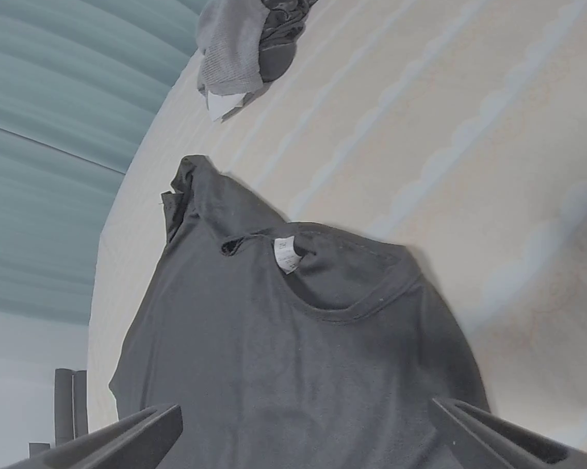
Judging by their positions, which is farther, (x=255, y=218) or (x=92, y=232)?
(x=92, y=232)

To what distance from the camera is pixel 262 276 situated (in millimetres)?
232

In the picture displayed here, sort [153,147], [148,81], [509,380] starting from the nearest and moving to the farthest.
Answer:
[509,380]
[153,147]
[148,81]

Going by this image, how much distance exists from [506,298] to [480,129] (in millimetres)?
101

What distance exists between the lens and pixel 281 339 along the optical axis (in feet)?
0.636

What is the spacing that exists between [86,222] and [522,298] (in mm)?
2168

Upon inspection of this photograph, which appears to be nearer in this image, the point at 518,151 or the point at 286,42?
the point at 518,151

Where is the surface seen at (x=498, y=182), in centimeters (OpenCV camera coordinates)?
(11.0, -3.2, 12.3)

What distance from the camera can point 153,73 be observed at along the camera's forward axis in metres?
1.246

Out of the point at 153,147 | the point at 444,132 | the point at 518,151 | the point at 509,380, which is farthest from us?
the point at 153,147

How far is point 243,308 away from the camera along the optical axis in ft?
0.780

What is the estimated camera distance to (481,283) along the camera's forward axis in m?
0.115

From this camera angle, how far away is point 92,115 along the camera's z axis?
48.72 inches

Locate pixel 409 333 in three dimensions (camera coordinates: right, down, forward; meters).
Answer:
(0.062, 0.051, 0.129)

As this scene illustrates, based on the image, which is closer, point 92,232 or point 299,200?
point 299,200

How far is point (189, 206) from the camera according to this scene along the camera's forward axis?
397mm

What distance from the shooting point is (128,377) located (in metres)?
0.413

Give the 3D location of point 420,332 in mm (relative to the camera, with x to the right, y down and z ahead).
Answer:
(67, 50, 125)

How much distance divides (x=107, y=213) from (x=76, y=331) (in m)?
1.532

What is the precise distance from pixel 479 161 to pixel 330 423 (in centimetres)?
18.3

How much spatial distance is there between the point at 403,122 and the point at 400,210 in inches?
2.78

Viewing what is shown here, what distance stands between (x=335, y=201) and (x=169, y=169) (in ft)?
1.657

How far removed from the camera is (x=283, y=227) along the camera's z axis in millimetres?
214
